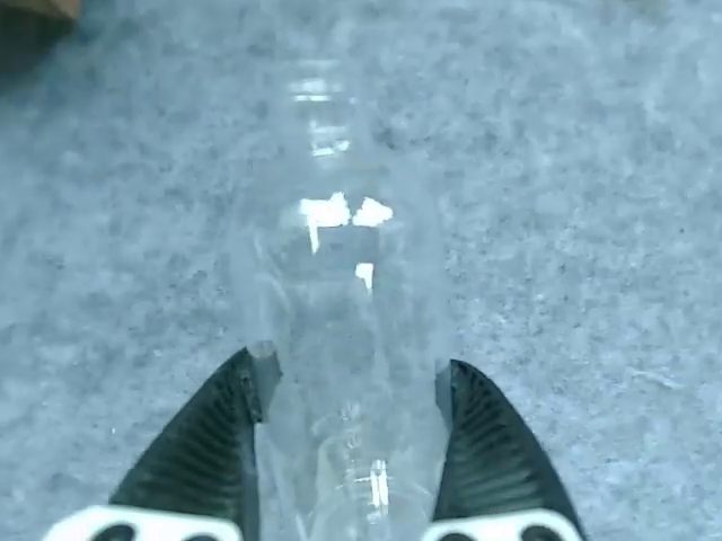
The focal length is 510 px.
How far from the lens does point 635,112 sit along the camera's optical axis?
14.6 centimetres

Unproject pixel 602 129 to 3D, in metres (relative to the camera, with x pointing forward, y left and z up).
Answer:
(0.145, -0.065, 0.040)

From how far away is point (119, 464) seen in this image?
147 millimetres

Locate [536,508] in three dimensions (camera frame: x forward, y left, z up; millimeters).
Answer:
(78, -25, -37)

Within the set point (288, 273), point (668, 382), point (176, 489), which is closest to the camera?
point (176, 489)

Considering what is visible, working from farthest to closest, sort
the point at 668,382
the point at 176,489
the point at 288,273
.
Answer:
1. the point at 668,382
2. the point at 288,273
3. the point at 176,489

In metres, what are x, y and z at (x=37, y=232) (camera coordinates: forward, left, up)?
(0.137, 0.090, 0.010)

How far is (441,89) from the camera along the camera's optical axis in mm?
140

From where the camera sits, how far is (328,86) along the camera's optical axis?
0.138 metres

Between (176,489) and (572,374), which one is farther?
(572,374)

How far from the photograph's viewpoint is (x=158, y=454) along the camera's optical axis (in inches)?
3.35

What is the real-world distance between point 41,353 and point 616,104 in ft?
0.576

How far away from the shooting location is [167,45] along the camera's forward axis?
0.133 meters

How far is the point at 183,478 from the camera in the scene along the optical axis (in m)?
0.083

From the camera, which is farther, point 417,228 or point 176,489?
point 417,228

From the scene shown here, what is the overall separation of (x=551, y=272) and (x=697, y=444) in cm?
7.5

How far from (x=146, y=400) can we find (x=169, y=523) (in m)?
0.081

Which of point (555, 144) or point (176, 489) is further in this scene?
point (555, 144)

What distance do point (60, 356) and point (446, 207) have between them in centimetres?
11.6

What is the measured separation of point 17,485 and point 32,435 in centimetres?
1.6

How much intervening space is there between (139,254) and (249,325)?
3.6cm

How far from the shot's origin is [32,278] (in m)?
0.138

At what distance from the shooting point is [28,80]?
5.18 inches
